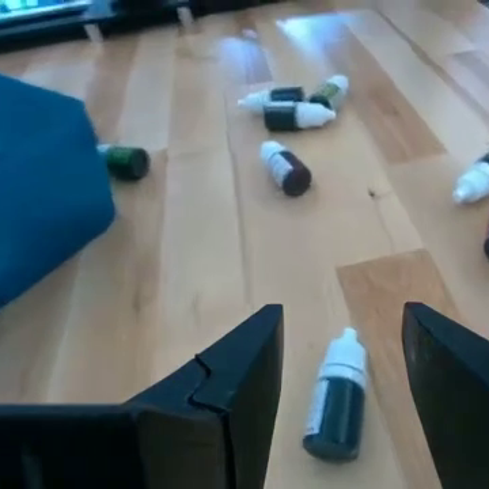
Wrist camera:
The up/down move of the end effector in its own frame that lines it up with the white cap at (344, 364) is 37mm down.
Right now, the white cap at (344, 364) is 52mm from the gripper tips.
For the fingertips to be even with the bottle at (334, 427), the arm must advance 17mm.
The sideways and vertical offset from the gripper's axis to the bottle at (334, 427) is 1mm to the left and 47mm down.
